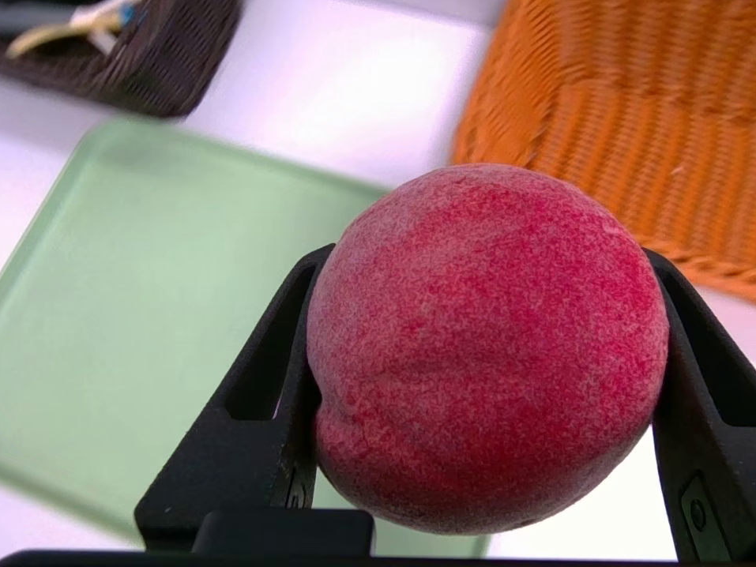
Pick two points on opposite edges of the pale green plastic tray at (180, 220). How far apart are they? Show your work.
Physical size ≈ 27.2 cm
Edge pixels: (32, 493), (242, 150)
Size in the image = √((242 − 32)² + (493 − 150)²) = 402 px
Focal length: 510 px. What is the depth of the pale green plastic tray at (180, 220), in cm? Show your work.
Distance = focal length × physical size / size in the image = 510 × 27.2 / 402 = 34.5 cm
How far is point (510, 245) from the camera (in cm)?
7.9
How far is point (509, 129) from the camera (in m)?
0.333
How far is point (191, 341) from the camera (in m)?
0.351
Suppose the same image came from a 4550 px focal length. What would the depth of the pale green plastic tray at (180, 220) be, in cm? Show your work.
Distance = focal length × physical size / size in the image = 4550 × 27.2 / 402 = 307.9 cm
